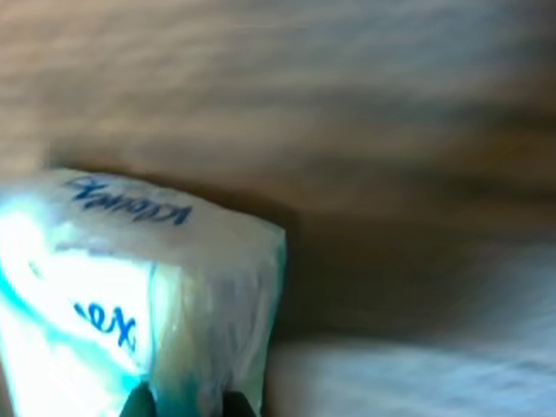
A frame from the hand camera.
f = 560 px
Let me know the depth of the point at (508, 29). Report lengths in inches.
I'd say 2.7 inches.
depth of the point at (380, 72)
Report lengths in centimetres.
Around 7.6 centimetres.
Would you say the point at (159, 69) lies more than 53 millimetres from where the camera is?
yes
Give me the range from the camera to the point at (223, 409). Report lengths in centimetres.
8.2 centimetres, roughly.
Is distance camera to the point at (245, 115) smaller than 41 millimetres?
no
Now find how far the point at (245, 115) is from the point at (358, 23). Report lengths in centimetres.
Just about 2.2 centimetres.
